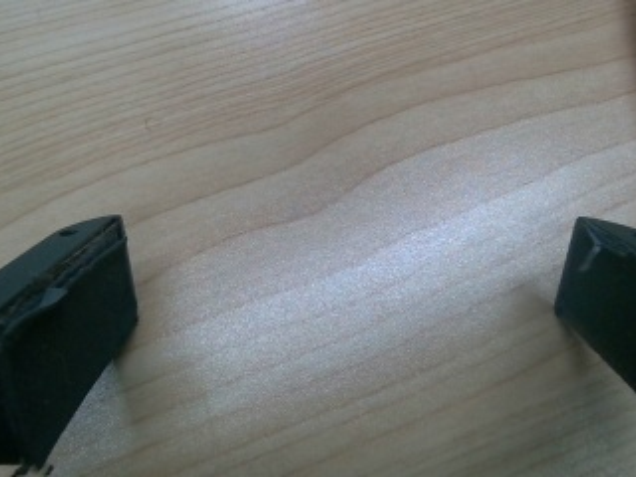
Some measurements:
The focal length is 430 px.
Q1. Estimate how far from the lens the spot at pixel (x=221, y=207) is. Answer in cm.
A1. 10.6 cm

Q2. what depth is the spot at pixel (x=499, y=418) at
Answer in cm.
A2. 8.9 cm

Q3. Answer this for the image: the spot at pixel (x=124, y=247) closer to the camera than the spot at pixel (x=477, y=92)? Answer yes or no.
A3. yes

